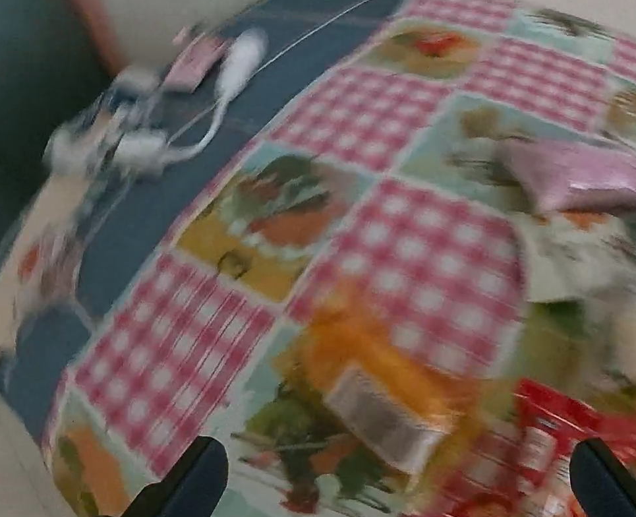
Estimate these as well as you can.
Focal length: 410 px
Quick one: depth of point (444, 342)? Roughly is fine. 21 centimeters
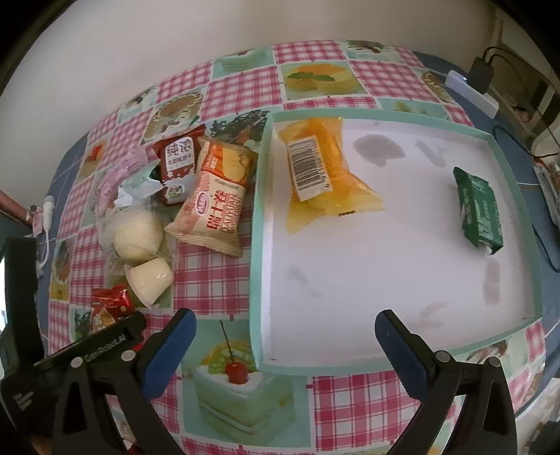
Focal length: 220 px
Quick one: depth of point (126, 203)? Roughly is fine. 19 centimeters
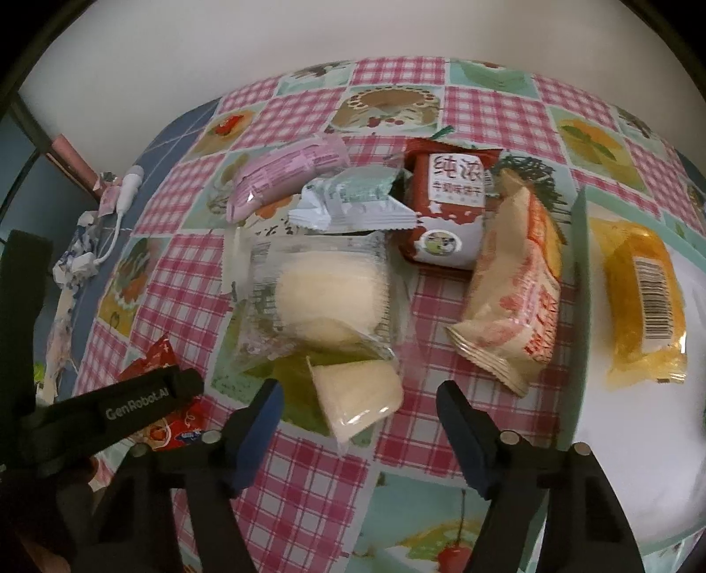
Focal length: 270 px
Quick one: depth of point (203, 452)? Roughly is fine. 6 centimeters
